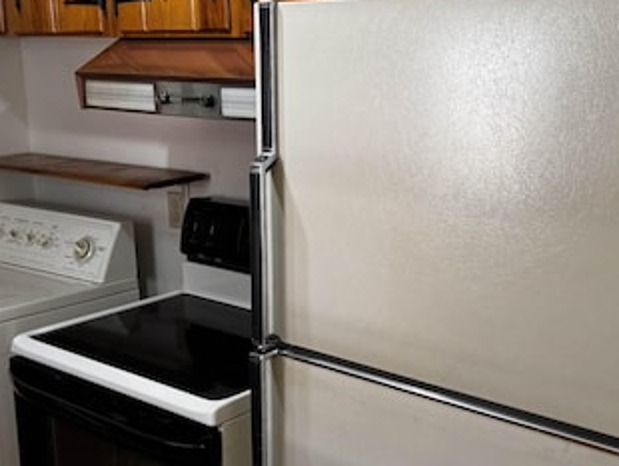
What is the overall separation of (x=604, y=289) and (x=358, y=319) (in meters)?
0.43

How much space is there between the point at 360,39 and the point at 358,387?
1.85ft

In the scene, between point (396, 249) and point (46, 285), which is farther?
point (46, 285)

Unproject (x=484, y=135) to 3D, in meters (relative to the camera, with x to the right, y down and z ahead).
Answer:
(0.25, -0.14, 1.25)

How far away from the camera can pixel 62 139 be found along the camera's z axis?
3.11 metres

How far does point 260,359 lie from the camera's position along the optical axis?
1.59 meters

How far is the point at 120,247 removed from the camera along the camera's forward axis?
2.74 meters

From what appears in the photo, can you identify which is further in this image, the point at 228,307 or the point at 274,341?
the point at 228,307

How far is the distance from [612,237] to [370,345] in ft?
1.50

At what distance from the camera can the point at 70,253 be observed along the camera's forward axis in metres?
2.81

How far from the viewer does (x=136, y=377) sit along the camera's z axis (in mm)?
2020

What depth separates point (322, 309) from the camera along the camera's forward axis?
152 centimetres

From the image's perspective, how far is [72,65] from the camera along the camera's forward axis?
118 inches

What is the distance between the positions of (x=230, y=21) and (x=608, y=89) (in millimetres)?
1138

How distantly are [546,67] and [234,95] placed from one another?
42.7 inches

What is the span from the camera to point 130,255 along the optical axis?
2778 mm

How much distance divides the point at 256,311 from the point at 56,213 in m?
1.53

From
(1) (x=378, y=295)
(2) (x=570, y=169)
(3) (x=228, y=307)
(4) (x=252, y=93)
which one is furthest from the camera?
(3) (x=228, y=307)

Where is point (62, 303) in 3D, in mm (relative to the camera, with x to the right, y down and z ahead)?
(-717, 205, 2598)

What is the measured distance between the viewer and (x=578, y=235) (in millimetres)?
1185

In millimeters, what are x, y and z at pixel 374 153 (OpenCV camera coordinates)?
(102, -124, 1388)

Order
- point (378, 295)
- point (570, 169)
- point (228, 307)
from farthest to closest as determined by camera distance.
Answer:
point (228, 307) > point (378, 295) > point (570, 169)

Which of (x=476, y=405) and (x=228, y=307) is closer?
(x=476, y=405)
